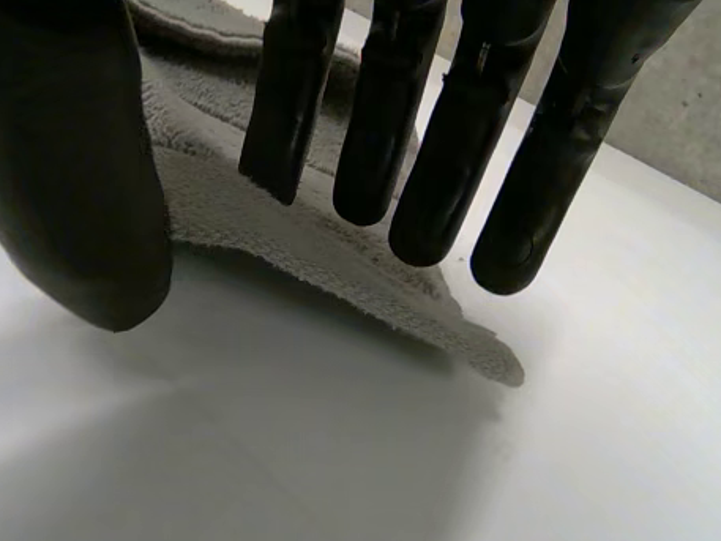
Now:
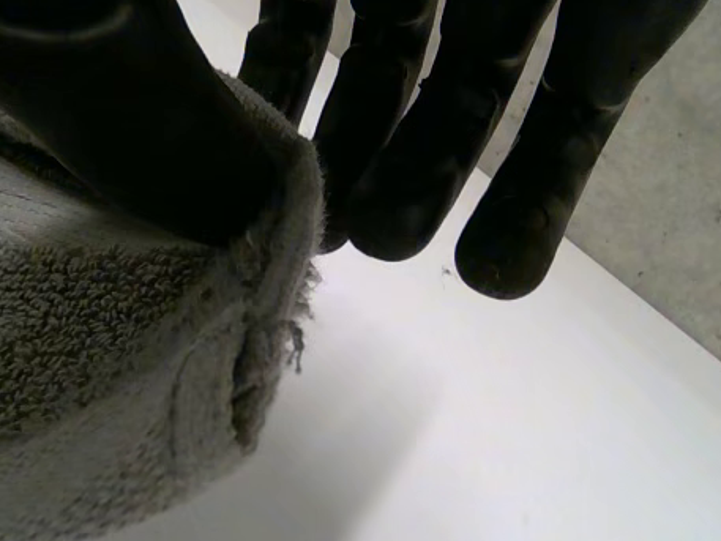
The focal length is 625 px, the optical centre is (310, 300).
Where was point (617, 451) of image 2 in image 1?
out of view
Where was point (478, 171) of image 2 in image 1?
out of view
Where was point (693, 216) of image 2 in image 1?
out of view
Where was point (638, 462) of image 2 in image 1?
out of view
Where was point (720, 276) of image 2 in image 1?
out of view
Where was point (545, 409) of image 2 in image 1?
out of view
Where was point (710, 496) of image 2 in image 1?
out of view
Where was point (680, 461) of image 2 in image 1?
out of view
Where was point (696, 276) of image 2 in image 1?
out of view
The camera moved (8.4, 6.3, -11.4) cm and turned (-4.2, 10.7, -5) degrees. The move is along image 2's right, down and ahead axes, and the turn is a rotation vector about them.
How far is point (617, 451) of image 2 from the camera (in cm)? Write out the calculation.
Match in image 1: out of view, so can't triangulate
Depth ≈ 40.7 cm
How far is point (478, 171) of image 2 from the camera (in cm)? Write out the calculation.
Match in image 1: out of view, so can't triangulate
Depth ≈ 65.1 cm
